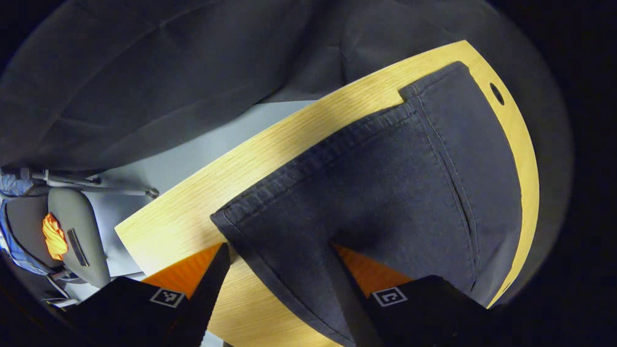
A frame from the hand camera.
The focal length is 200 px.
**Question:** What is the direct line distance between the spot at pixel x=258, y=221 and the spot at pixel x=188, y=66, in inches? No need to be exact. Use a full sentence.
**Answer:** As the crow flies, the spot at pixel x=258, y=221 to the spot at pixel x=188, y=66 is 24 inches.

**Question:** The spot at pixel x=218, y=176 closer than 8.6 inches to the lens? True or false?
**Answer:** true

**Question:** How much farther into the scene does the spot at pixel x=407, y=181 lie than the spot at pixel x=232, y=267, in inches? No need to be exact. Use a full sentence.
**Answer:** Seen from the camera, the spot at pixel x=407, y=181 lies further off than the spot at pixel x=232, y=267 by about 1 inch.

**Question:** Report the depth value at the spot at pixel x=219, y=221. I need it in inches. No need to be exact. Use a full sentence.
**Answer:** Along the camera's viewing axis, the spot at pixel x=219, y=221 is 6 inches out.

